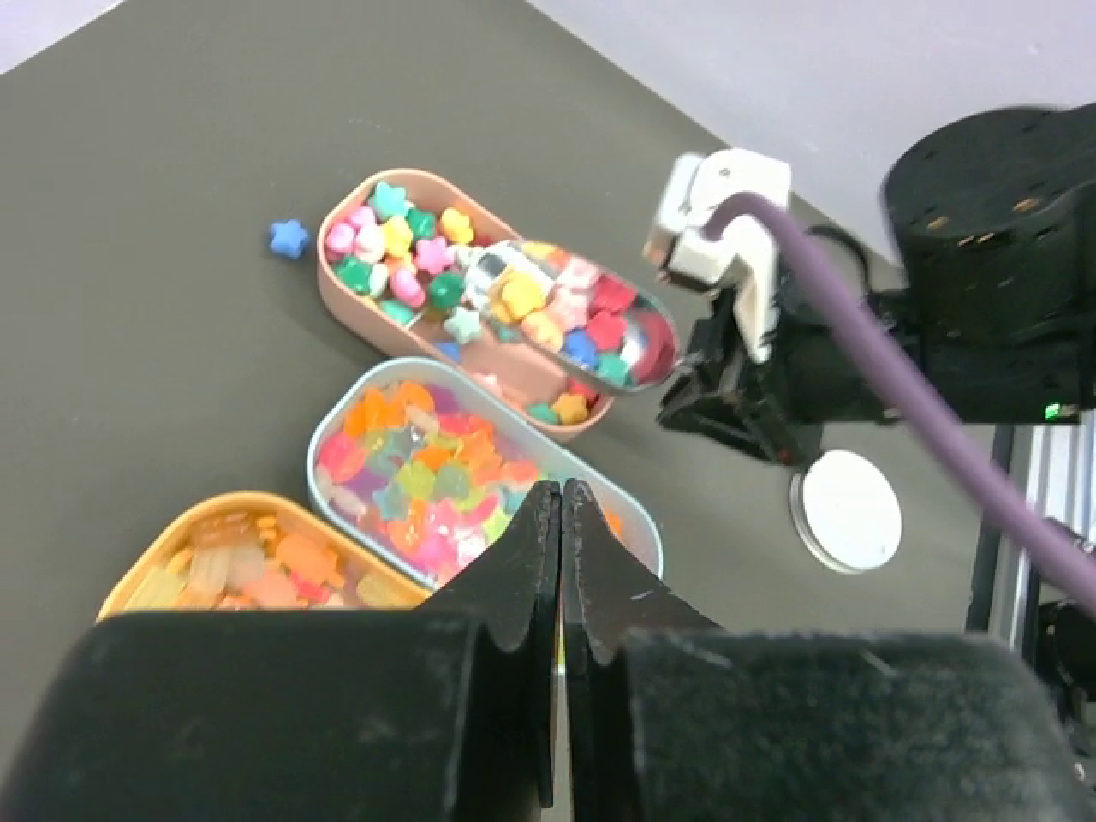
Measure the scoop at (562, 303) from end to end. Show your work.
Actual span ≈ 13.7 cm
Edges: (480, 249), (670, 374)
Span in the image = √((670 − 480)² + (374 − 249)²) = 227 px
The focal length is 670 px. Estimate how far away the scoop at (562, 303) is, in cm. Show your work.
Distance from the camera = focal length × actual span / span in the image = 670 × 13.7 / 227 = 40.4 cm
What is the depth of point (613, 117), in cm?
54.1
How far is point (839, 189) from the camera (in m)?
0.610
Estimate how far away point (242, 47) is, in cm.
44.0
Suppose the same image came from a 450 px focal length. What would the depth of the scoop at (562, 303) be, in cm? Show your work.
Distance from the camera = focal length × actual span / span in the image = 450 × 13.7 / 227 = 27.2 cm
